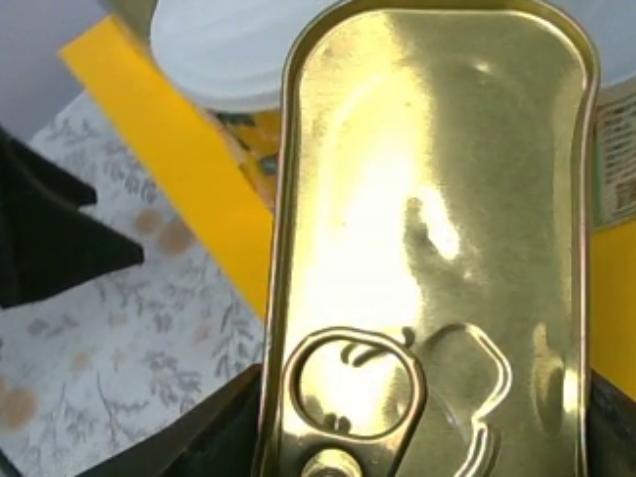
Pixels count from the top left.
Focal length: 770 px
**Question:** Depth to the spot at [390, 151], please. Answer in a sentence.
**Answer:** The depth is 13.3cm.

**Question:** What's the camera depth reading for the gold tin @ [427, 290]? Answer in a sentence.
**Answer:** It's 12.5cm away.

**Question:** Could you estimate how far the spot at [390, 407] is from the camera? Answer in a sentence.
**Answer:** I'd say 12.1cm.

